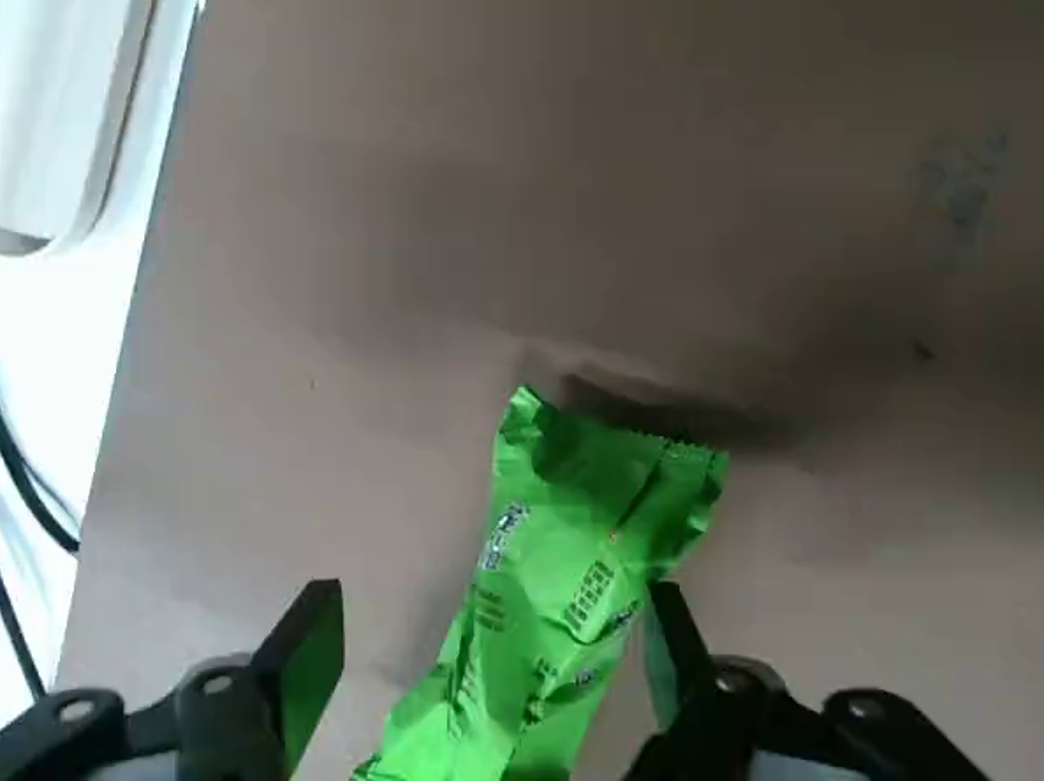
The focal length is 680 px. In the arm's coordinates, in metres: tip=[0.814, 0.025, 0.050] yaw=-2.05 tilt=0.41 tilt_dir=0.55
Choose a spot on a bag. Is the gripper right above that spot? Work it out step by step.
Bag: at (576, 584)
Where the gripper would land: (500, 598)
Error right in the picture ≈ 0.017 m
Error up in the picture ≈ 0.004 m
Picture right, in the arm's axes = (cos(yaw), sin(yaw)) = (cos(-2.05), sin(-2.05)) = (-0.461, -0.887)
Picture up, in the arm's axes = (-sin(yaw), cos(yaw)) = (0.887, -0.461)
Move = error right × picture right + error up × picture up = 0.017 × (-0.461, -0.887) + 0.004 × (0.887, -0.461) = (-0.004, -0.017) m
Goal = tip + move = (0.814, 0.025) + (-0.004, -0.017) = (0.810, 0.008) m
Length of the move = √((-0.004)² + (-0.017)²) = 0.017 m
Lined up (within 0.02 m)? 0.017 < 0.02, so yes
